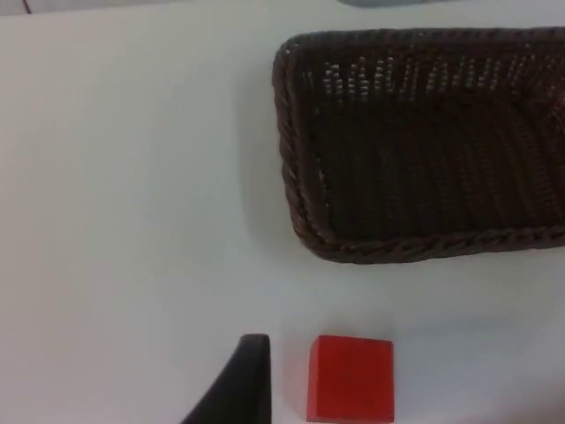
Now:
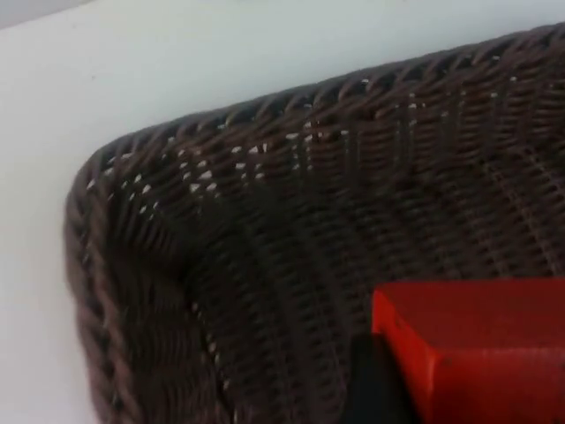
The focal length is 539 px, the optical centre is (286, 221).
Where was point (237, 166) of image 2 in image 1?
[351, 65]
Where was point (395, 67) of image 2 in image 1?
[437, 31]
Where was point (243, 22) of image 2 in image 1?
[354, 18]
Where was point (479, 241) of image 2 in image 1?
[472, 139]
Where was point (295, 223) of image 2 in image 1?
[372, 112]
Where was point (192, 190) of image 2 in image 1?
[327, 73]
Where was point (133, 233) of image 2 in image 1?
[299, 81]
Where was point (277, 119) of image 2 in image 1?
[378, 41]
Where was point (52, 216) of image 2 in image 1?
[239, 90]
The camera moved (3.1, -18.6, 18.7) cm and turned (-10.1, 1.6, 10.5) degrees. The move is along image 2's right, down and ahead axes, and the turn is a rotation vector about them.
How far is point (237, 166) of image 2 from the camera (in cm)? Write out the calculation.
Match in image 1: (351, 65)
Lens distortion: small
Without the rotation = (351, 65) rotated by (10.1, -1.6, -10.5) degrees = (299, -52)
Parallax in y = -52 - 166 = -218 px
Pixels from centre = -52 - 221 = -273 px
Depth = (focal length * move down - pixels from centre * move ahead) / parallax = (539 * (-18.6) - (-273) * 18.7) / (-218) = (-10025.4 - (-5105.1)) / (-218) = -4920.3 / (-218) = 22.6 cm
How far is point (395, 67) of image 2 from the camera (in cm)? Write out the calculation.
Match in image 1: (437, 31)
Lens distortion: small
Without the rotation = (437, 31) rotated by (10.1, -1.6, -10.5) degrees = (384, -108)
Parallax in y = -108 - 67 = -175 px
Pixels from centre = -108 - 221 = -329 px
Depth = (focal length * move down - pixels from centre * move ahead) / parallax = (539 * (-18.6) - (-329) * 18.7) / (-175) = (-10025.4 - (-6152.3)) / (-175) = -3873.1 / (-175) = 22.1 cm
